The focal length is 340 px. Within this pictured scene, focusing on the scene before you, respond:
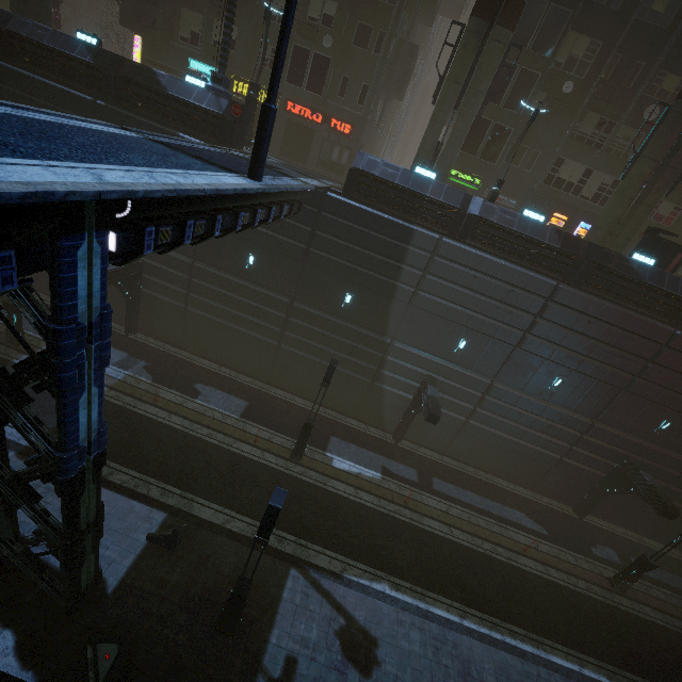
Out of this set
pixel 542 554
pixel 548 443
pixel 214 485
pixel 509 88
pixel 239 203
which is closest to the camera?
pixel 239 203

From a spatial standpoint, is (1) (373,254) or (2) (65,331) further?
(1) (373,254)

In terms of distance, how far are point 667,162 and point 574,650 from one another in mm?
22906

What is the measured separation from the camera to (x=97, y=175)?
486 centimetres

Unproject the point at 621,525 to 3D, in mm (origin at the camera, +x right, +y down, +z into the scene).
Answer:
(17755, 11691, 21562)

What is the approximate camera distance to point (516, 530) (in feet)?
59.9

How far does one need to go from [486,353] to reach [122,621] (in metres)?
18.2

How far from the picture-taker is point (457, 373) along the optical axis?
62.2 ft

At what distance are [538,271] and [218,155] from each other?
1498 cm

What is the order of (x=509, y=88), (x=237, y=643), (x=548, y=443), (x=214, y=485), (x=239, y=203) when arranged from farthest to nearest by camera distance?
(x=509, y=88) → (x=548, y=443) → (x=214, y=485) → (x=237, y=643) → (x=239, y=203)

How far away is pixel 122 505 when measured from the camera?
1271cm

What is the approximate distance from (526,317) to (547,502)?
40.5 feet

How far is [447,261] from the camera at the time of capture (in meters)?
16.7

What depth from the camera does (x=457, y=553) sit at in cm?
1582

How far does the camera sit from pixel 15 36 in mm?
16422

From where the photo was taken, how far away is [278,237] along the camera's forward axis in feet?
57.7

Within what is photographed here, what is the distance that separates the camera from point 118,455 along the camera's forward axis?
14320 millimetres

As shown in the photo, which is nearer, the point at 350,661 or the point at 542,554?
the point at 350,661

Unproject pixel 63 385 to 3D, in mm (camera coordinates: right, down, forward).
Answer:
(-4881, 778, 5996)

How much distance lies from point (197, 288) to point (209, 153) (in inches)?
369

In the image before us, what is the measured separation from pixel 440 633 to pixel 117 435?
50.3 ft

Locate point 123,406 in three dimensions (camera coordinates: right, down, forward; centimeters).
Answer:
(-1054, 317, 1650)

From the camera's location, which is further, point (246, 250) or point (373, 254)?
point (246, 250)
